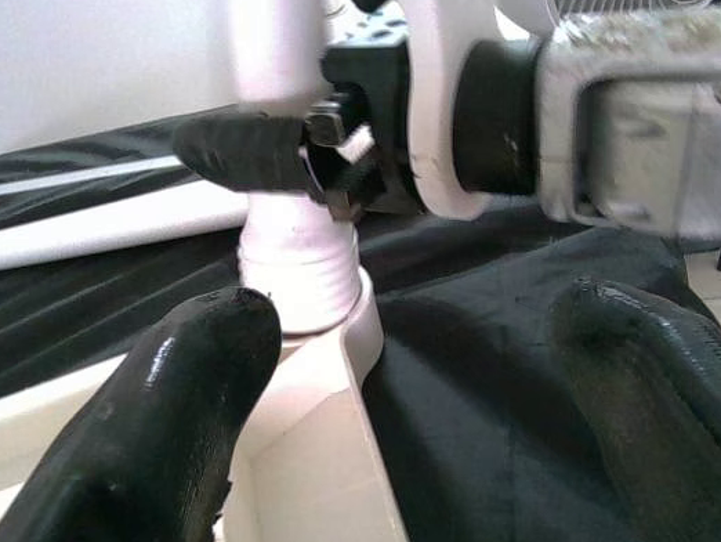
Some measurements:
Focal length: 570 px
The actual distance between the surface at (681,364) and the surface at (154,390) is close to 64 millimetres.
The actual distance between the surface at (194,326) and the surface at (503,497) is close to 188 millimetres.
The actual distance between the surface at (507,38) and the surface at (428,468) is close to 177 millimetres.
